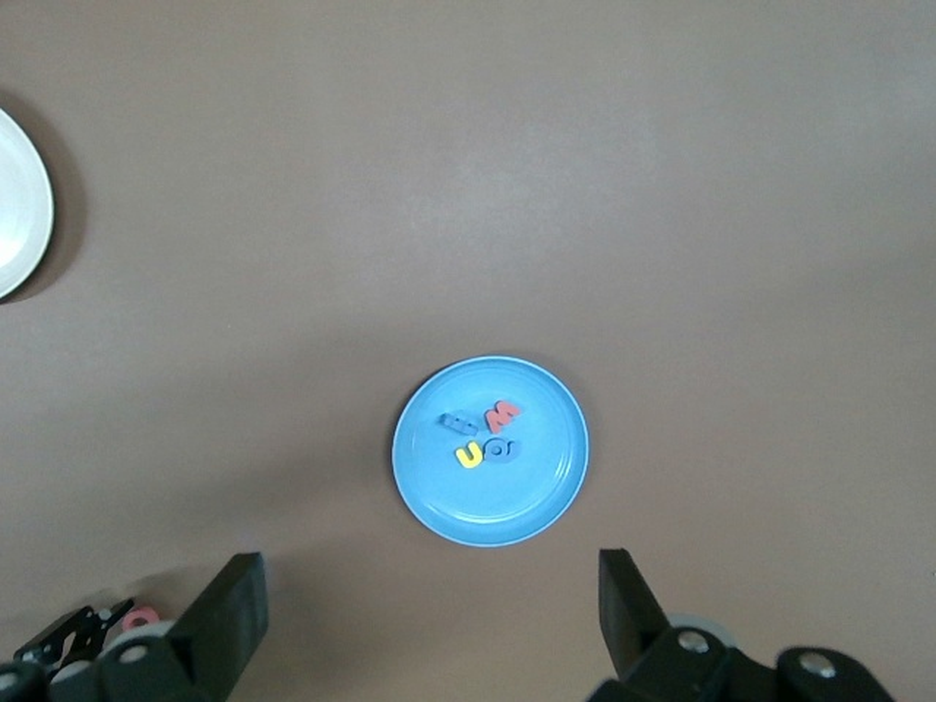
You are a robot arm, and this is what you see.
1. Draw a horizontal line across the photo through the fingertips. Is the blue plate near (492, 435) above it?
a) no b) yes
b)
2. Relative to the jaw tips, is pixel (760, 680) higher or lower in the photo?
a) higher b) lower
b)
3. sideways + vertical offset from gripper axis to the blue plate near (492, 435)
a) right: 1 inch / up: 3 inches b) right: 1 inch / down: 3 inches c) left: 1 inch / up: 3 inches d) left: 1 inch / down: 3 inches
b)
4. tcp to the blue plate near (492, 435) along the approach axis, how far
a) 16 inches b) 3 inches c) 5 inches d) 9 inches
a)
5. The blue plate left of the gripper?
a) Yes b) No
b)
